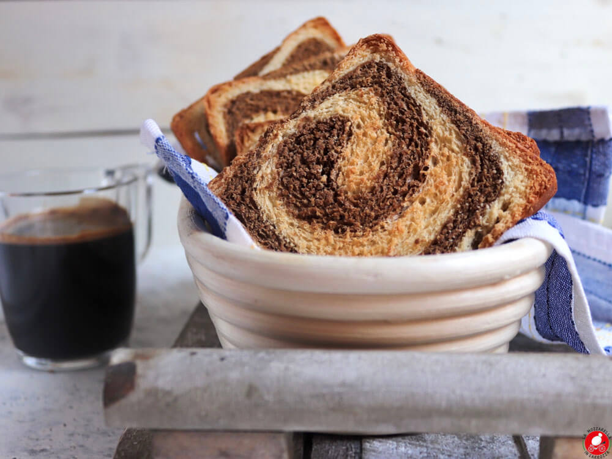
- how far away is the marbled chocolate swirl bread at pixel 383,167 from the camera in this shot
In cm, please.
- 51.2 centimetres
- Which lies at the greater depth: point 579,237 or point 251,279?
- point 579,237
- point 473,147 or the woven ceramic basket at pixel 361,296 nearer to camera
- the woven ceramic basket at pixel 361,296
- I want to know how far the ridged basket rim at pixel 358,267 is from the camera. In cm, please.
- 42.0 centimetres
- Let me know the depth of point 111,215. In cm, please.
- 68.3 centimetres
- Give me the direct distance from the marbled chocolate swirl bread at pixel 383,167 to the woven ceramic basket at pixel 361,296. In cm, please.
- 11.1 centimetres
